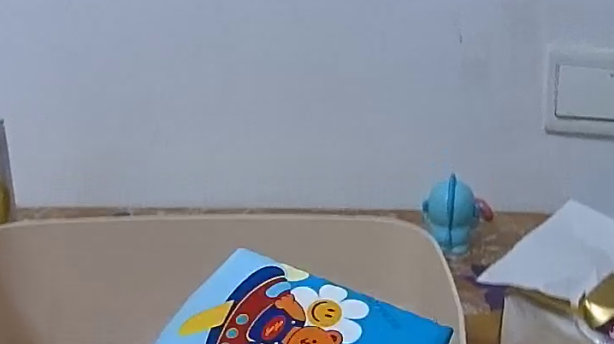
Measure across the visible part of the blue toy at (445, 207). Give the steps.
Actual size ~ 5.1 cm
Opposite edges: (430, 193), (471, 232)
Size in the image = sqrt((471 - 430)**2 + (232 - 193)**2) = 57 px
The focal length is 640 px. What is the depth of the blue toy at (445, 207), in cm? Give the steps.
Depth = focal length * actual size / size in the image = 640 * 5.1 / 57 = 57.3 cm
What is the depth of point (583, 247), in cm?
41.9
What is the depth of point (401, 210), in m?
0.66
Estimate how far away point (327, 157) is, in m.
0.65
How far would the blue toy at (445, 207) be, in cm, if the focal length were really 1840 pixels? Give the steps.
Depth = focal length * actual size / size in the image = 1840 * 5.1 / 57 = 164.6 cm
